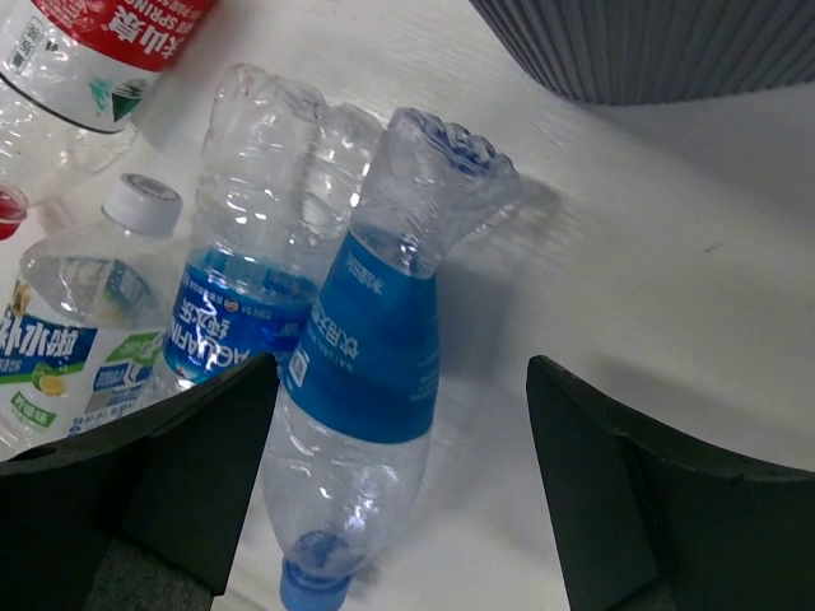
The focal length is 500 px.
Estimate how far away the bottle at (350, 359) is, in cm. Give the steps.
True size ≈ 5.0 cm
Edge pixels: (300, 342), (436, 388)
Size in the image = √((436 − 300)² + (388 − 342)²) = 144 px
Depth = focal length × true size ÷ size in the image = 500 × 5.0 ÷ 144 = 17.4 cm
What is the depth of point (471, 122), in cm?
20.8
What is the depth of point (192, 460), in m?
0.096
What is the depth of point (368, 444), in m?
0.171
